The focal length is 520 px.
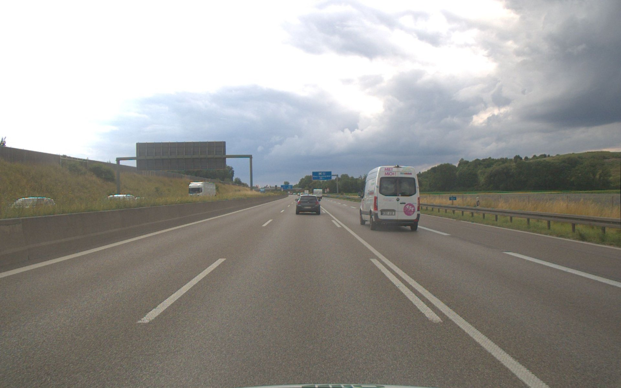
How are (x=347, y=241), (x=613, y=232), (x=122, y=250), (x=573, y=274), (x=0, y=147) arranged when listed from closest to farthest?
(x=573, y=274), (x=122, y=250), (x=347, y=241), (x=613, y=232), (x=0, y=147)

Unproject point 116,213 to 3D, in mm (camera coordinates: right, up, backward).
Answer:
(-6672, -711, -17494)

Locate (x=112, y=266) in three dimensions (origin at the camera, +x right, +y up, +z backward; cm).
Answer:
(-426, -150, -1093)

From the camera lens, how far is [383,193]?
67.9ft

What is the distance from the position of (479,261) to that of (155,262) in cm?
734

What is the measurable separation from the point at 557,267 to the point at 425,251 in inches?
145

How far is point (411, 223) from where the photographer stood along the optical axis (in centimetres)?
2047

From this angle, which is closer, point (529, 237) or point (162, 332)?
point (162, 332)

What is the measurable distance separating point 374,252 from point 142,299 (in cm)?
727

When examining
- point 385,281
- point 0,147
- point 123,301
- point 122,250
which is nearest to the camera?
point 123,301

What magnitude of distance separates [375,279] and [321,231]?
11.3 m

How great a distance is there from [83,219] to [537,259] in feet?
39.8

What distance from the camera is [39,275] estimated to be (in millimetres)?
9629

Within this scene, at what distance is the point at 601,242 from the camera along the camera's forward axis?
54.3ft

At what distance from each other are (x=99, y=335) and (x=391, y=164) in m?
16.3

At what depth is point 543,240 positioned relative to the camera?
1748 cm

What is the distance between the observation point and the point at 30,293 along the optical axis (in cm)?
785

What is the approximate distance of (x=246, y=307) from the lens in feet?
23.0

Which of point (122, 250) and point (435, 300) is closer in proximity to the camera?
point (435, 300)

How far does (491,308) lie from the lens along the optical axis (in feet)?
23.2

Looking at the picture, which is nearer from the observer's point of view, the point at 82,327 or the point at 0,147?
the point at 82,327

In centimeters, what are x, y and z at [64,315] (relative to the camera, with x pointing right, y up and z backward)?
(-315, -149, -654)

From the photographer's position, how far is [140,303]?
282 inches
